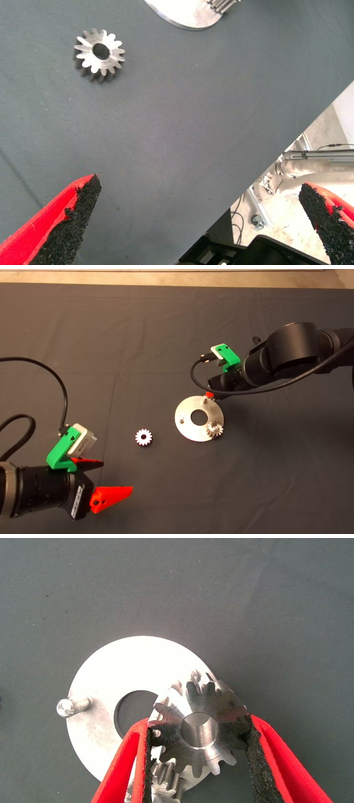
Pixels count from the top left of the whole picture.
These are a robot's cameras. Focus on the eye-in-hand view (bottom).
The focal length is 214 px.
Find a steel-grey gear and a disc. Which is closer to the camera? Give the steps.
Steel-grey gear: pixel (202, 728), depth ≈ 8.8 cm
Disc: pixel (100, 676), depth ≈ 17.5 cm
Comparison: 8.8 < 17.5
Closer to the camera: steel-grey gear
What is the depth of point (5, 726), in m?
0.194
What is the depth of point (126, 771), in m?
0.074
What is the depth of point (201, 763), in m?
0.088
